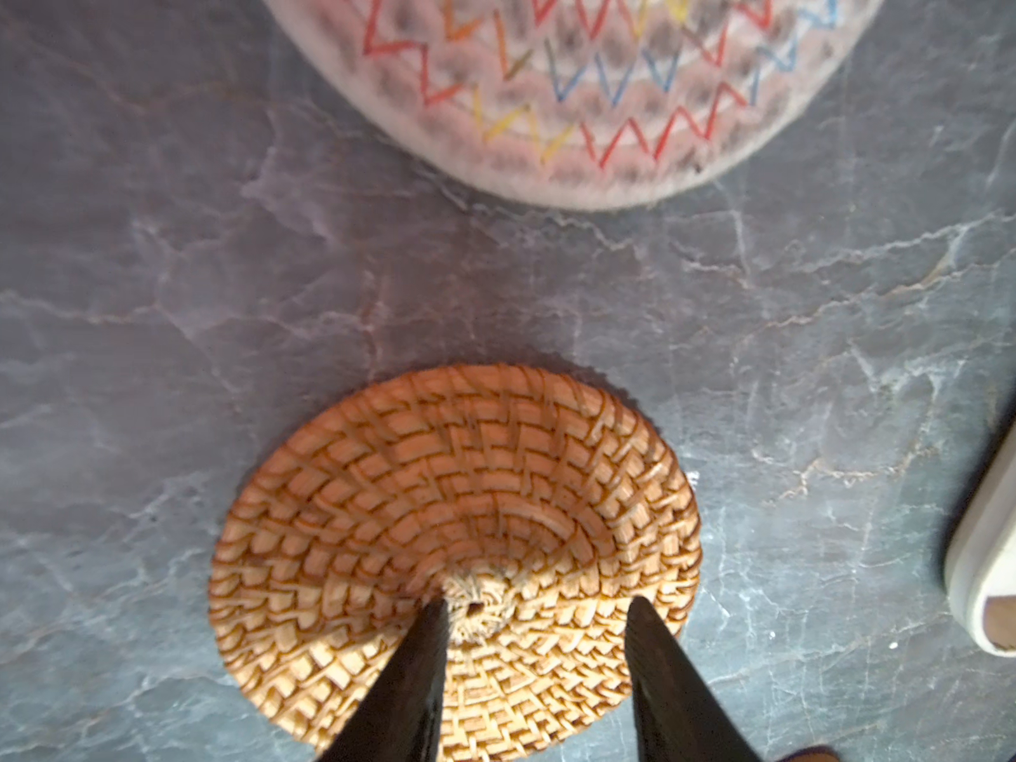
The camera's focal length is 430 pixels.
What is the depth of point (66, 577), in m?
0.081
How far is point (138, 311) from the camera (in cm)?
6.9
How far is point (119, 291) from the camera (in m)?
0.068
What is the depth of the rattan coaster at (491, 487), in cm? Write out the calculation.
Actual size ~ 10.3 cm
Edge pixels: (213, 563), (699, 563)
Apparent size = 699 - 213 = 486 px
Depth = focal length * actual size / apparent size = 430 * 10.3 / 486 = 9.1 cm
